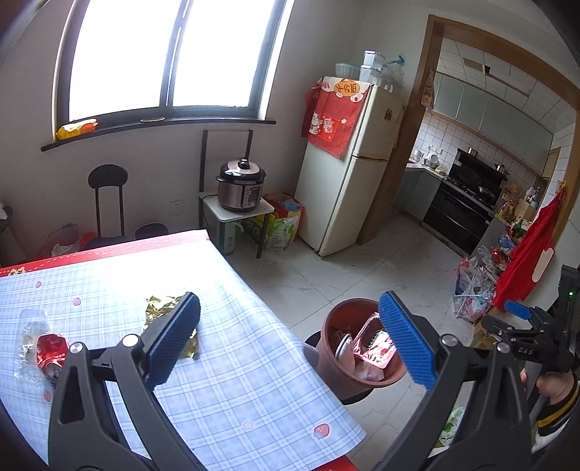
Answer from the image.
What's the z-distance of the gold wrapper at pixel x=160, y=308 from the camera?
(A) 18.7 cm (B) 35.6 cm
(B)
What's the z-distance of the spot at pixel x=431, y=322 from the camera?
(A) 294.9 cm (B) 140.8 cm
(B)
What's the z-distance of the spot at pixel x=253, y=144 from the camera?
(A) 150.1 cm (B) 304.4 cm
(A)
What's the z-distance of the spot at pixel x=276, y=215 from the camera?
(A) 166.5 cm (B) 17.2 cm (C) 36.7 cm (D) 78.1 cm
(A)
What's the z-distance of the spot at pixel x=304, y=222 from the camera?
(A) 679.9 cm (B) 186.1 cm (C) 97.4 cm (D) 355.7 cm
(B)
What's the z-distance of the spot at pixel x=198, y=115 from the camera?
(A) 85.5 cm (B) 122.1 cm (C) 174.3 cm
(B)
